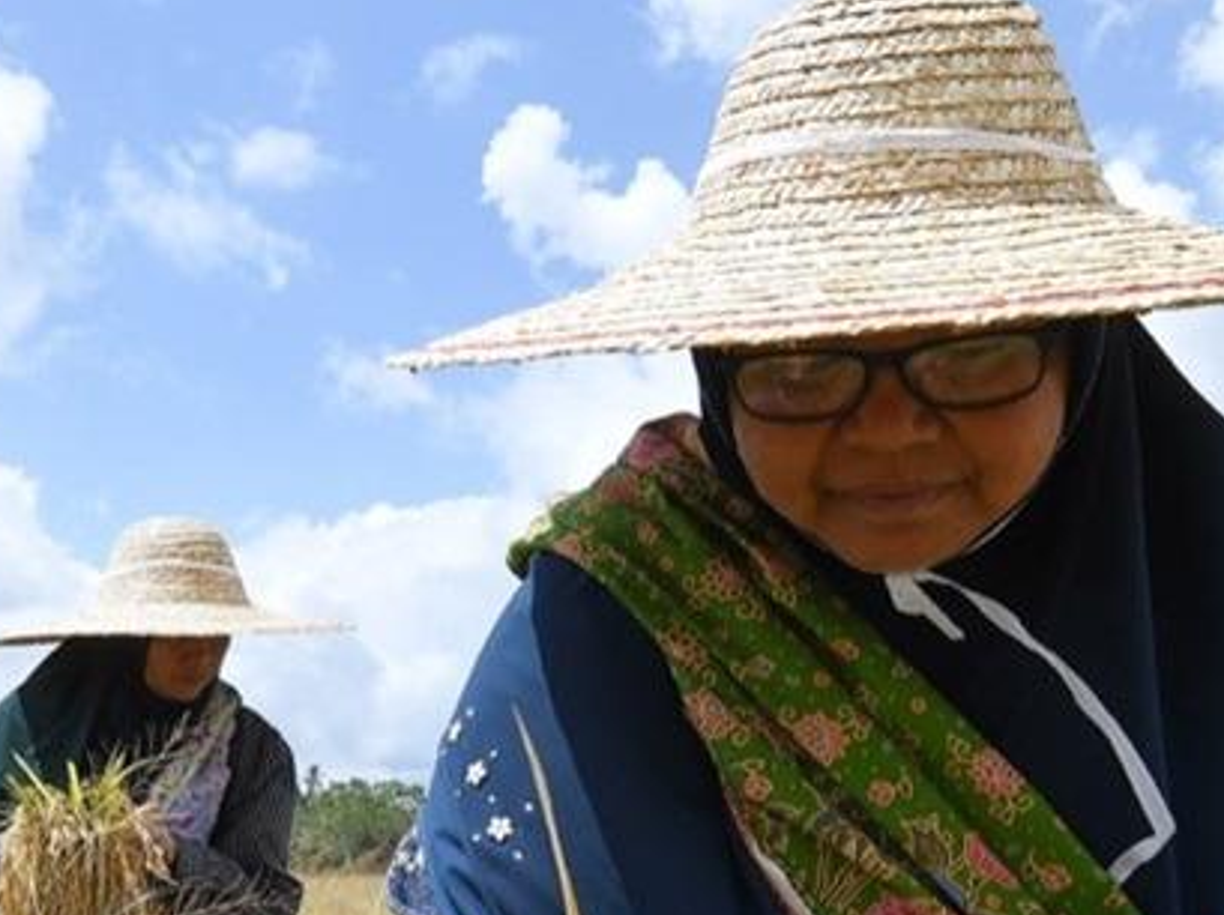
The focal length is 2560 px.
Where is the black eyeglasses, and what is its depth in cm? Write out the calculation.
Pixel: (917, 369)
Opposite edges: (734, 387), (1045, 363)
Size in pixels = √((1045 − 734)² + (387 − 363)²) = 312 px
Actual size ≈ 13.2 cm
Distance from the camera = focal length × actual size ÷ size in pixels = 2560 × 13.2 ÷ 312 = 108.3 cm
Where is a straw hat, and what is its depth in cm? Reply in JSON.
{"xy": [902, 198], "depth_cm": 113.0}
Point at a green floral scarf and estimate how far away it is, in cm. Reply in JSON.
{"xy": [899, 850], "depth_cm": 113.3}
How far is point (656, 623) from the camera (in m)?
1.151
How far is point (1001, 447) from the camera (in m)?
1.101
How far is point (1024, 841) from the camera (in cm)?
110.8
